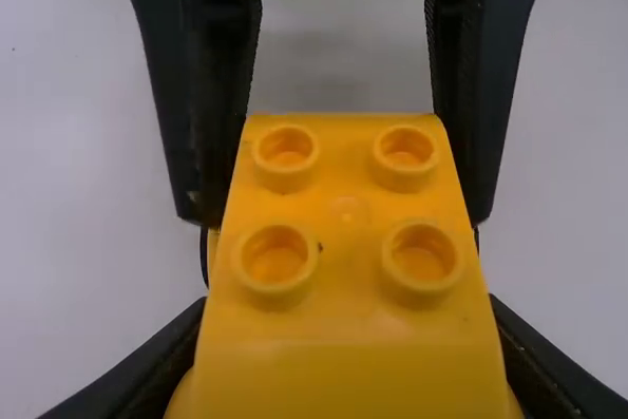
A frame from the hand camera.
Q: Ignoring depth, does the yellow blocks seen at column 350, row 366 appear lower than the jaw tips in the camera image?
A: yes
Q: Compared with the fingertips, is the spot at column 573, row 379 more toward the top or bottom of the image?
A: bottom
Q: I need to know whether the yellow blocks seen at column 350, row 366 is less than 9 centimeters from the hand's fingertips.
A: yes
